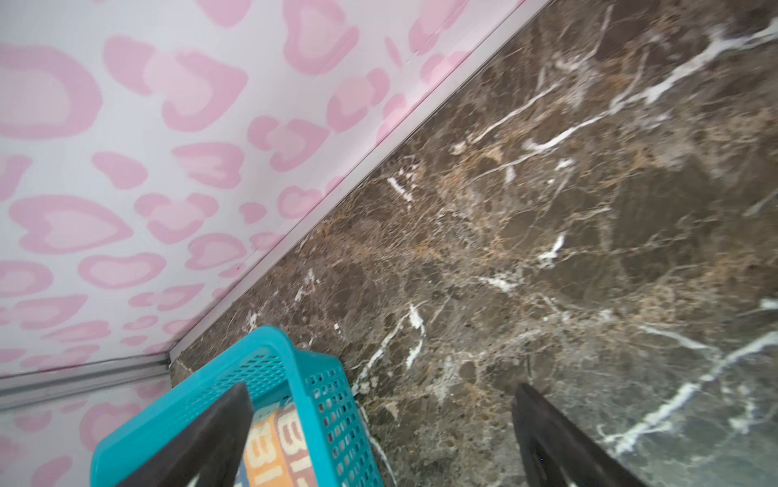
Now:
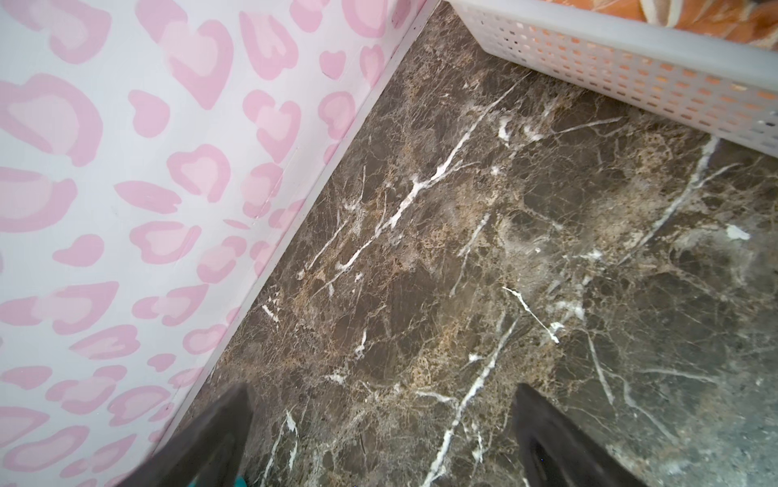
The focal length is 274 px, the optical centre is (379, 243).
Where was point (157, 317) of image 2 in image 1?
[268, 151]
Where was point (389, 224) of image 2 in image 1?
[643, 98]
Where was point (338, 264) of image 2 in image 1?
[529, 143]
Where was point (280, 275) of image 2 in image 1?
[423, 144]
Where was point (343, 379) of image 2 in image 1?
[510, 286]
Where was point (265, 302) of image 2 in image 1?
[393, 174]
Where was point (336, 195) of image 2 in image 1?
[543, 45]
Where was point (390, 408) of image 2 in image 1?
[586, 335]
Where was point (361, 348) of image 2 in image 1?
[550, 256]
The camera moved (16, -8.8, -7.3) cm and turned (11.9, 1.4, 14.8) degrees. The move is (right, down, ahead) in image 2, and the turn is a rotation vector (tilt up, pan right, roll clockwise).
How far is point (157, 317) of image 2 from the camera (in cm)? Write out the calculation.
Same point in image 1: (268, 151)
Lens distortion: small
Without the rotation = (268, 151) rotated by (-11.9, -1.4, -14.8) degrees = (252, 241)
Shift in x = 252 - 157 = 95 px
Pixels from centre = 252 - 379 = -127 px
Depth = (focal length * move right - pixels from centre * move ahead) / shift = (274 * 16 - (-127) * (-7.3)) / 95 = (4384 - 927.1) / 95 = 3456.9 / 95 = 36.4 cm
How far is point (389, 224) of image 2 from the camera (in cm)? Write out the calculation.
Same point in image 1: (643, 98)
Lens distortion: small, but non-square pixels can throw off triangulation
Depth by eye: about 31.2 cm
